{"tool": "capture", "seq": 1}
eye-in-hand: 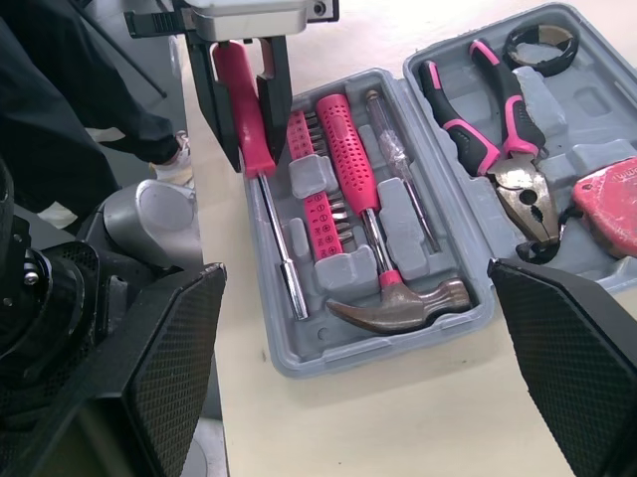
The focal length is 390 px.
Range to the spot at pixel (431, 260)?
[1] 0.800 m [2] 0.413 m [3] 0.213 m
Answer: 3
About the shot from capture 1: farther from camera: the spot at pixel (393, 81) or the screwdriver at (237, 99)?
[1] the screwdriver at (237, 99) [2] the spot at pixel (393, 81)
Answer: 2
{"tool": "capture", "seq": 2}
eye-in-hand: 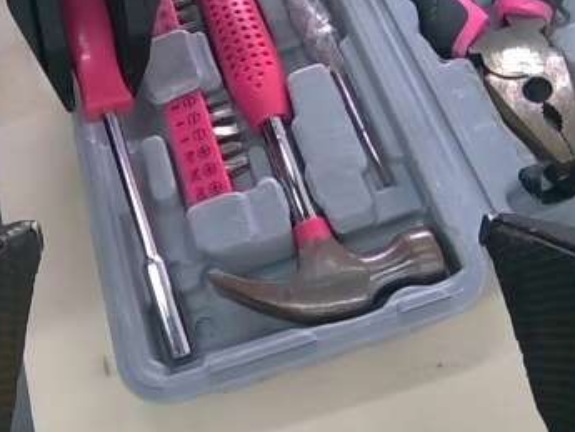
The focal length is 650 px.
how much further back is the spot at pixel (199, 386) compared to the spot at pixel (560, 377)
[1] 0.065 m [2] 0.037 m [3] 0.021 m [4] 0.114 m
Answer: 4
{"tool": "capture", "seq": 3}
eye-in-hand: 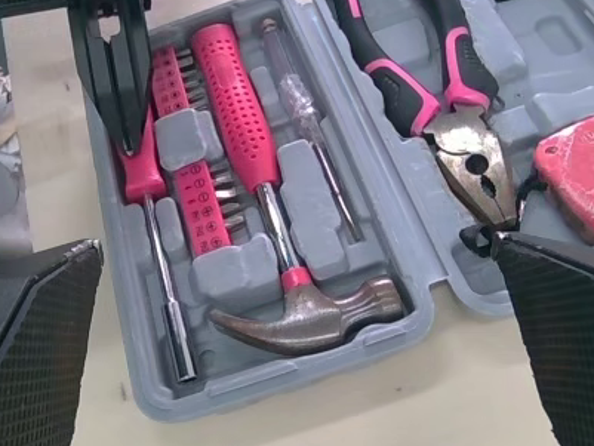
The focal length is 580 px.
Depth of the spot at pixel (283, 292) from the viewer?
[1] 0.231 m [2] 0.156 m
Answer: 1
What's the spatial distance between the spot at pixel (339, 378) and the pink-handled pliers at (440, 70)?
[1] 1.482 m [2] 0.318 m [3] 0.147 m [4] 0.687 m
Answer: 3
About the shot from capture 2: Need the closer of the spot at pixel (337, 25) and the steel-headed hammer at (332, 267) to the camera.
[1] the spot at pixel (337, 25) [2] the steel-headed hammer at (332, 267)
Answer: 2
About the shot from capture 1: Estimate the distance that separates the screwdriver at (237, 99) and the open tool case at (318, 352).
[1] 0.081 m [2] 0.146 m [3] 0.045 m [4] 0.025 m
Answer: 2
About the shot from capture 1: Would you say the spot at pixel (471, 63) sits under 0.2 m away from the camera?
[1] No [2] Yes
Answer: 1
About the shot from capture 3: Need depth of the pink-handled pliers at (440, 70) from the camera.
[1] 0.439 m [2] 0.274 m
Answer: 2
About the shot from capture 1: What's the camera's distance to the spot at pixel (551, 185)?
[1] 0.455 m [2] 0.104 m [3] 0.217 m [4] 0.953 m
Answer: 3
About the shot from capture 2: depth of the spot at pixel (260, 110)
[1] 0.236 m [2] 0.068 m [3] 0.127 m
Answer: 1
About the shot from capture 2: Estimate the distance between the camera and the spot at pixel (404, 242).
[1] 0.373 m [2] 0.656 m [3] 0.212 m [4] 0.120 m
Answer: 3
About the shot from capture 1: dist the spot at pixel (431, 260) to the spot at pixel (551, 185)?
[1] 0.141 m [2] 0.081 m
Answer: 2
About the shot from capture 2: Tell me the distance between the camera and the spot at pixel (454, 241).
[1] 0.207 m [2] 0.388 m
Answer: 1
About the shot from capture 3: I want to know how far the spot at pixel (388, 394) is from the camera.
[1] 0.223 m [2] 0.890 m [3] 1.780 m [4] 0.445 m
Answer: 1
